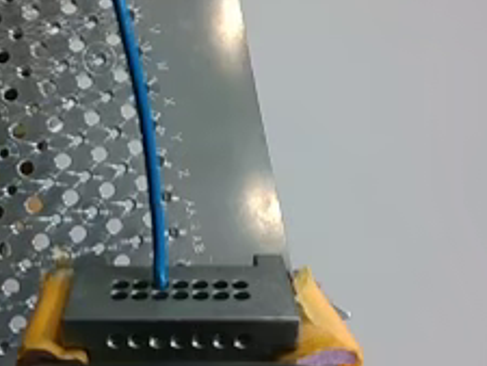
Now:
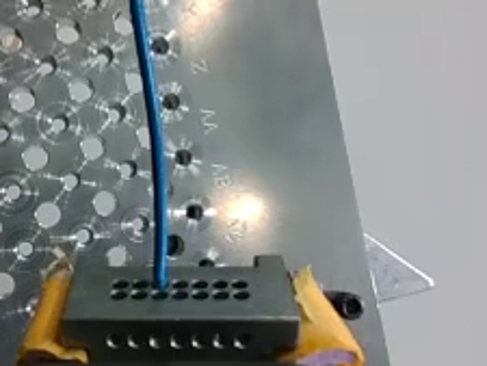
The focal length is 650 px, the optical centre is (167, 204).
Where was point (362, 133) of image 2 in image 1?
[300, 210]
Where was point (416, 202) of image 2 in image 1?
[339, 258]
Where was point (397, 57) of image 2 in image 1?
[325, 158]
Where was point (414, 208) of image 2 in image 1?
[337, 262]
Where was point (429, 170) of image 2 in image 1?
[349, 235]
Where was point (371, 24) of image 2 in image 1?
[306, 136]
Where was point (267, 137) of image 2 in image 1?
[229, 218]
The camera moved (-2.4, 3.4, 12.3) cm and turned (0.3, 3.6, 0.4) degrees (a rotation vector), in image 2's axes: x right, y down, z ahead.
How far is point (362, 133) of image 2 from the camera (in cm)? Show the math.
Match in image 1: (300, 210)
Lens distortion: small
Without the rotation = (300, 210) rotated by (-0.3, -3.6, -0.4) degrees = (258, 213)
Disparity in x = 258 − 362 = -104 px
Pixels from centre = 258 − 167 = 91 px
Depth = (focal length × move right − pixels from centre × move ahead) ÷ disparity = (650 × (-2.4) − 91 × 12.3) ÷ (-104) = (-1560 − 1119.3) ÷ (-104) = -2679.3 ÷ (-104) = 25.8 cm
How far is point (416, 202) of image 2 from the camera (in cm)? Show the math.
Match in image 1: (339, 258)
Lens distortion: small
Without the rotation = (339, 258) rotated by (-0.3, -3.6, -0.4) degrees = (296, 260)
Disparity in x = 296 − 416 = -120 px
Pixels from centre = 296 − 167 = 129 px
Depth = (focal length × move right − pixels from centre × move ahead) ÷ disparity = (650 × (-2.4) − 129 × 12.3) ÷ (-120) = (-1560 − 1586.7) ÷ (-120) = -3146.7 ÷ (-120) = 26.2 cm
